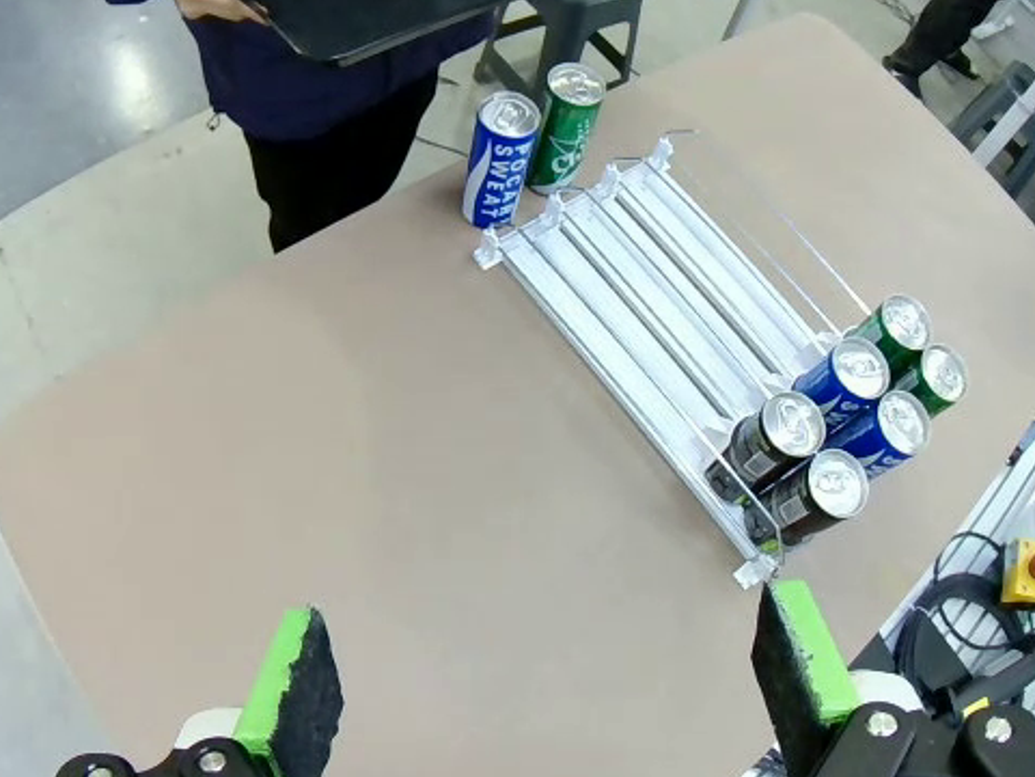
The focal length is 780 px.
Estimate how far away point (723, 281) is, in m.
0.727
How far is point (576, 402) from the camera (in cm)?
65.9
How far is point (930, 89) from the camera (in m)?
2.396
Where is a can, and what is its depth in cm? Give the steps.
Location: (507, 117)
Edge pixels: (471, 155), (526, 166)
Apparent span = √((526 − 471)² + (166 − 155)²) = 56 px
Physical span ≈ 4.8 cm
Distance from the camera = focal length × physical span ÷ apparent span = 780 × 4.8 ÷ 56 = 66.9 cm
